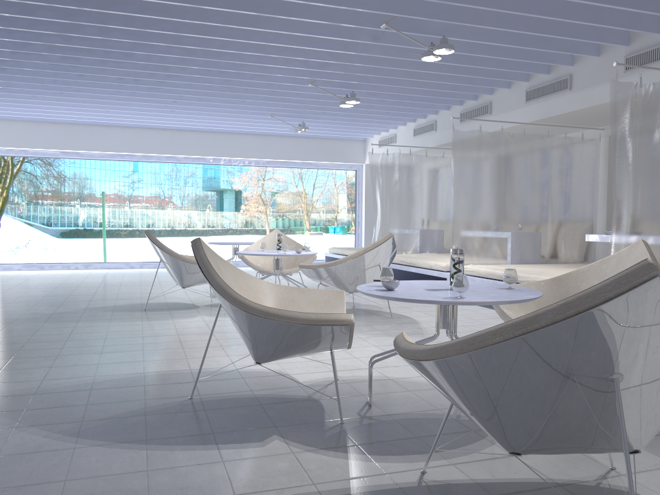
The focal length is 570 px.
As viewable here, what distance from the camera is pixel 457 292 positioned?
2.47 m

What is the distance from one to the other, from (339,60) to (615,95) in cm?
270

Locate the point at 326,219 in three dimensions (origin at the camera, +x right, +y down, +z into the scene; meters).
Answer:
(-0.08, -0.63, 12.84)

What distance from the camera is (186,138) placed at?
33.1 ft

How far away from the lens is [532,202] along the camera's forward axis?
255 inches

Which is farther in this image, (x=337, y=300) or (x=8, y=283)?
(x=8, y=283)

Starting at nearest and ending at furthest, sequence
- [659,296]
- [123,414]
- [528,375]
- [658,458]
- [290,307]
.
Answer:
[659,296], [528,375], [658,458], [123,414], [290,307]

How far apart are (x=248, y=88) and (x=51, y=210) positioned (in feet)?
19.5

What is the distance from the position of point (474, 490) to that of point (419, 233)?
6.79m

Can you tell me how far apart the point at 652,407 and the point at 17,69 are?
22.9ft

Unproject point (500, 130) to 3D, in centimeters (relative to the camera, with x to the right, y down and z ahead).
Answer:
(211, -145, 708)

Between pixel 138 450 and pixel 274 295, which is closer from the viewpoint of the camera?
pixel 138 450

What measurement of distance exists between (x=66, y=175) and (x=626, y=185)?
10.1 metres

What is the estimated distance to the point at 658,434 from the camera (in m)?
2.28

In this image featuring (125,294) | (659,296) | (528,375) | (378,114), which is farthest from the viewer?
(378,114)

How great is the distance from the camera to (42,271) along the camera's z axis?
9.46 m

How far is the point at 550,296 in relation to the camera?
11.1 ft

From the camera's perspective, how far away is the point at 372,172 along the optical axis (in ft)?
27.1

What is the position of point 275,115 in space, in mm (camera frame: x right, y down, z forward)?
(-835, -2032, 8768)

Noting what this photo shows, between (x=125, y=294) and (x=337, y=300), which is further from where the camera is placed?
(x=125, y=294)

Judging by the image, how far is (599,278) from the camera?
3251 millimetres

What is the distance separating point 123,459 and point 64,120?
876cm

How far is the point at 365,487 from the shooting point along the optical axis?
180 centimetres
